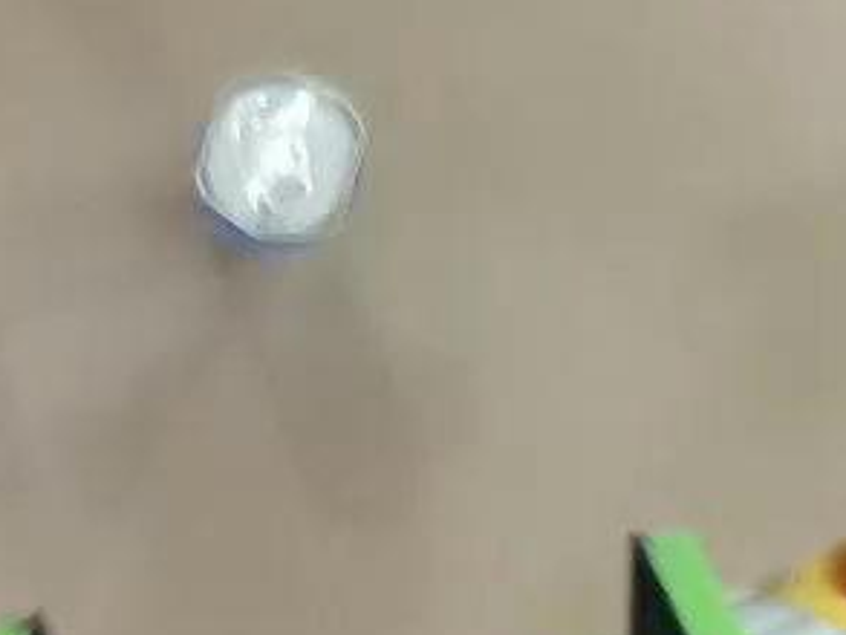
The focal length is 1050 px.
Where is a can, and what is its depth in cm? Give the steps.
Position in the image: (284, 134)
Edge pixels: (257, 245), (300, 74)
Size in the image = sqrt((300 - 257)**2 + (245 - 74)**2) = 176 px
Actual size ~ 5.4 cm
Distance from the camera = focal length * actual size / size in the image = 1050 * 5.4 / 176 = 32.2 cm
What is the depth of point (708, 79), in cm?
46.7
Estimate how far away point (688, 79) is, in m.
0.465
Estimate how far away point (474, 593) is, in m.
0.462
